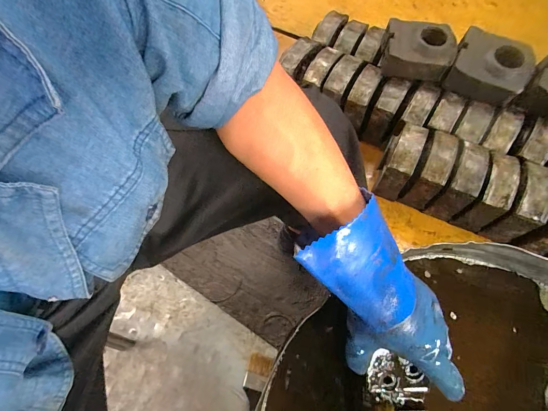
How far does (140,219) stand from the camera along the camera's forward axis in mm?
243

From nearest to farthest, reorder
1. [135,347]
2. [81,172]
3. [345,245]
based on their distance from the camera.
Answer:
[81,172] → [345,245] → [135,347]

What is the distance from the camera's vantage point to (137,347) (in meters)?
0.75

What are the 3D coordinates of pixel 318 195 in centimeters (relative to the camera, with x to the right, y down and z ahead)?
(4.3, -1.0, 28.2)

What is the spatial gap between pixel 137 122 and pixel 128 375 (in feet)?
2.42

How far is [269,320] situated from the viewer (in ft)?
2.46

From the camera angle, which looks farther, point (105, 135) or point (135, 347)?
point (135, 347)

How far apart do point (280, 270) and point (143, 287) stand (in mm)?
377

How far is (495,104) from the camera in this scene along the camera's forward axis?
2.616 feet

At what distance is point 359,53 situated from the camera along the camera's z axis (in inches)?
36.55

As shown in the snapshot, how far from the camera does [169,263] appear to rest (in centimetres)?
82.8

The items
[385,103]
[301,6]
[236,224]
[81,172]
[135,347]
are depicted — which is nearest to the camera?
[81,172]

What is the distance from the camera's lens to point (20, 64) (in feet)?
0.43

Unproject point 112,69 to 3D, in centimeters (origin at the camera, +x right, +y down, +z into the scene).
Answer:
(-10.6, -9.0, 19.5)

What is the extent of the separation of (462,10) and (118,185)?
1672 mm

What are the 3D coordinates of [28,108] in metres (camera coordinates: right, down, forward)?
(-0.123, -0.049, 0.148)

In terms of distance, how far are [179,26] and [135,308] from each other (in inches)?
29.98

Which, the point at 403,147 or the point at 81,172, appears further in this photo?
the point at 403,147

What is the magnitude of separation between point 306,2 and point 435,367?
1.39 m

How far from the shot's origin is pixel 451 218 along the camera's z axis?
33.01 inches

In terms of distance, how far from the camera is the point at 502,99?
79.0cm

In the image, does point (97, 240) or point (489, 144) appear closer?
point (97, 240)

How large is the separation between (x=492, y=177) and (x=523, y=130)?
0.580ft
